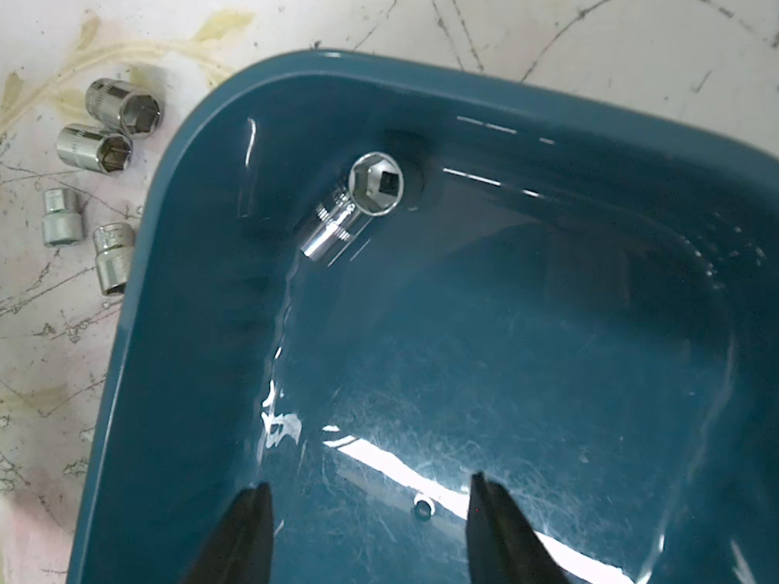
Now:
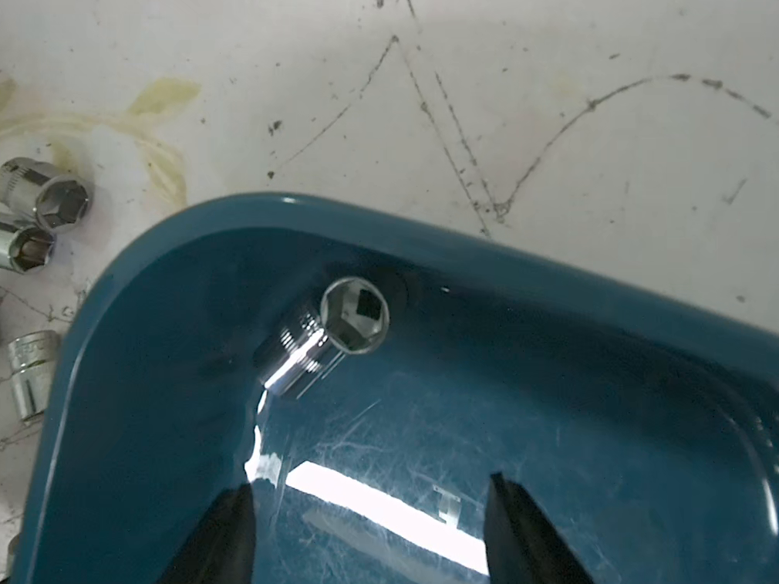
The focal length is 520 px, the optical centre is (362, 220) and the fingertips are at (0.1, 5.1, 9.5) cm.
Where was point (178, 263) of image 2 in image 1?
[236, 121]
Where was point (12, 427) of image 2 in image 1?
[94, 309]
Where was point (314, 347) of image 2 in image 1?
[346, 219]
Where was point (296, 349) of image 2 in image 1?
[331, 221]
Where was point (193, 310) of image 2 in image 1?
[246, 176]
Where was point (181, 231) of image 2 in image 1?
[240, 85]
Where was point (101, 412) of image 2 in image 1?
[173, 263]
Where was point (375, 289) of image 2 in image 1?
[394, 168]
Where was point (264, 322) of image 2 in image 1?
[302, 206]
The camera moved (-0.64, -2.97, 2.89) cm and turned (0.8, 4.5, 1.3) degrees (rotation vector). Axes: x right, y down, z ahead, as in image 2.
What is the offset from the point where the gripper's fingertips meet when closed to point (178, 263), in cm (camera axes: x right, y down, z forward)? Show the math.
Match in image 1: (236, 121)
Lens distortion: small, but non-square pixels can throw off triangulation
Estimated depth ≈ 10.0 cm
Right of the camera = (x - centre x) × depth / focal length = (178 - 362) × 10.0 / 520 = -3.5 cm
Down from the camera = (y - centre y) × depth / focal length = (263 - 220) × 10.0 / 520 = 0.8 cm
Offset = (right, down, depth) - fingertips = (-3.5, 0.8, 10.0) - (0.1, 5.1, 9.5) = (-3.6, -4.3, 0.5) cm
Between the fingers? no
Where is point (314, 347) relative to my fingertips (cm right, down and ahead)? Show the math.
Match in image 1: (346, 219)
Lens distortion: small
Corrected for the turn = (346, 219) rotated by (-0.8, -4.5, -1.3) degrees = (305, 227)
Disparity in y = 227 - 347 = -120 px
Pixels from centre = 227 - 220 = 7 px
Depth = (focal length × move down - pixels from centre × move ahead) / disparity = (520 × (-2.97) - 7 × 2.89) / (-120) = (-1544.4 - 20.23) / (-120) = -1564.63 / (-120) = 13.0 cm
Right of the camera ≈ -1.2 cm
Down from the camera ≈ 3.0 cm
Offset = (right, down, depth) - fingertips = (-1.2, 3.0, 13.0) - (0.1, 5.1, 9.5) = (-1.3, -2.1, 3.5) cm
Between the fingers? no
